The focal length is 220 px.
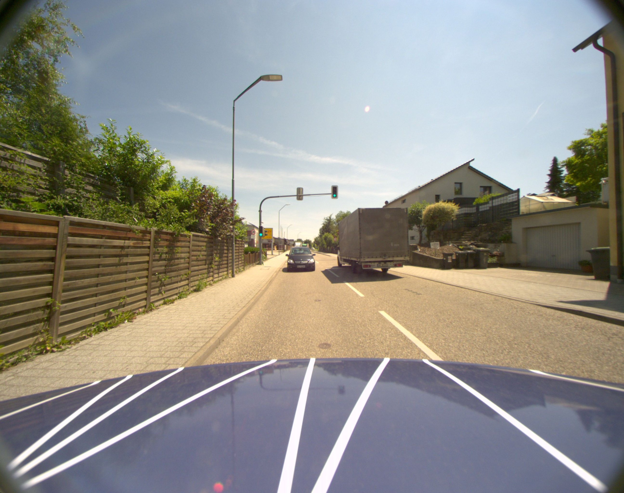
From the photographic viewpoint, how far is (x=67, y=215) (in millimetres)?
4135

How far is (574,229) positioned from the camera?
9.87m

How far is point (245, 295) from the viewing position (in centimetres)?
731

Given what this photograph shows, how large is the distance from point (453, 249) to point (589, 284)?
7.16m

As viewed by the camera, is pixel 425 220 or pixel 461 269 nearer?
pixel 461 269

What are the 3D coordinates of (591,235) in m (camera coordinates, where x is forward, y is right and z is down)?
(9.11, 11.59, -0.55)

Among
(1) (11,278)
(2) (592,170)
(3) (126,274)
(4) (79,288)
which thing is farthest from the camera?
(2) (592,170)

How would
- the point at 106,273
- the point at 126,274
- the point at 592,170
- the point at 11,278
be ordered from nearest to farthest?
the point at 11,278, the point at 106,273, the point at 126,274, the point at 592,170

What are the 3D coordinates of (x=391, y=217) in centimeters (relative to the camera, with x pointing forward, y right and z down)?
(930, 332, -135)

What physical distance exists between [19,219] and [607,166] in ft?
47.7

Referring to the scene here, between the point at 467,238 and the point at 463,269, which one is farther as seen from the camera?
the point at 467,238

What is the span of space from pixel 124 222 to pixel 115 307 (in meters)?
1.63

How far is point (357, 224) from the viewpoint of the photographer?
33.2 ft

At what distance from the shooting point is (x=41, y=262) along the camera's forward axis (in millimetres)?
2815

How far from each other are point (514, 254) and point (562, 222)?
261 cm

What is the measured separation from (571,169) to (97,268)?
28.0 m

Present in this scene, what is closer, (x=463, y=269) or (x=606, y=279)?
(x=606, y=279)

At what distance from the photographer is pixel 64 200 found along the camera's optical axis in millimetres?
4380

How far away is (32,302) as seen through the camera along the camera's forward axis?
2796mm

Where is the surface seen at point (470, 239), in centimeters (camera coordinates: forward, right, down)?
(1548, 1110, -63)

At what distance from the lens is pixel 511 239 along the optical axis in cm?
1254

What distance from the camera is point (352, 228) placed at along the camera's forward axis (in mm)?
11109

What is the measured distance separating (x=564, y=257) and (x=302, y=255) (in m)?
13.1
